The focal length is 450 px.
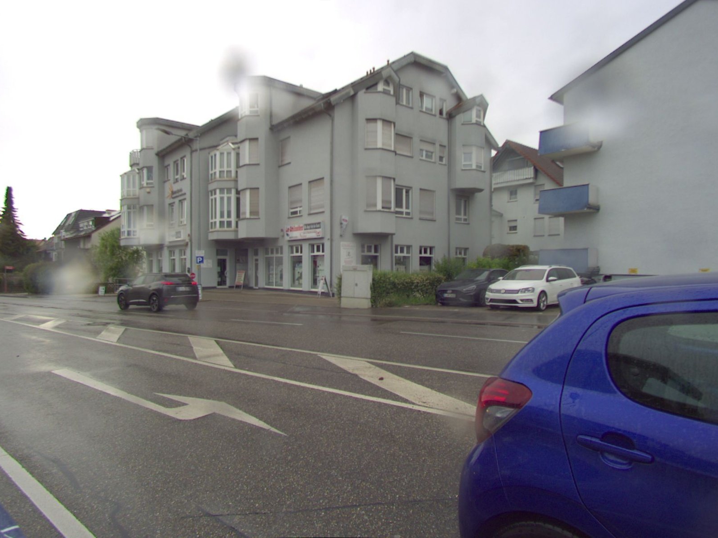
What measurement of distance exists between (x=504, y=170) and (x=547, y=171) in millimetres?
4733

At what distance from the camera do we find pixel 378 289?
16817mm

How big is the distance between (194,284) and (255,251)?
12.7 meters

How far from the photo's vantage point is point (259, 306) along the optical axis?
61.9ft

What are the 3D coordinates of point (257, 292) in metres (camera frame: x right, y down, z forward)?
(-6.13, 1.41, 26.55)

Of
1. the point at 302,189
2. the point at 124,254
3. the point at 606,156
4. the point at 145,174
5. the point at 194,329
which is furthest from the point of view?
the point at 124,254

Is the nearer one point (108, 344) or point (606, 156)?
point (108, 344)

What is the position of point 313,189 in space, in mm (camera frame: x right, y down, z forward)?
(-2435, -4056, 23410)

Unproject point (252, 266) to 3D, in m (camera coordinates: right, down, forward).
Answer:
(-6.89, -0.13, 28.54)

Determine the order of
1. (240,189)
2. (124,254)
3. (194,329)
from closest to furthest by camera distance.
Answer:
(194,329), (240,189), (124,254)

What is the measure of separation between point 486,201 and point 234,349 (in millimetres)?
19245

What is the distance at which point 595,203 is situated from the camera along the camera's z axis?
20024 millimetres

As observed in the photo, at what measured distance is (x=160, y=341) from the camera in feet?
30.9

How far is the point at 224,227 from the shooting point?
2686 centimetres

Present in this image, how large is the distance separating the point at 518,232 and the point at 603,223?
67.3 ft

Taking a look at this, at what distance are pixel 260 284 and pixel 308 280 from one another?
5.14m

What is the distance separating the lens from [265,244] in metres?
27.1

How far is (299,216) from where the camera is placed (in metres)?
24.4

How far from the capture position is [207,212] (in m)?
28.3

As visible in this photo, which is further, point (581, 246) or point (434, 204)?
point (434, 204)

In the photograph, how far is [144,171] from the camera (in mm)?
31854

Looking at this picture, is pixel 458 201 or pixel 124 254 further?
pixel 124 254

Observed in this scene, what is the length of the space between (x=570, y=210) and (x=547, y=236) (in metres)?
19.5
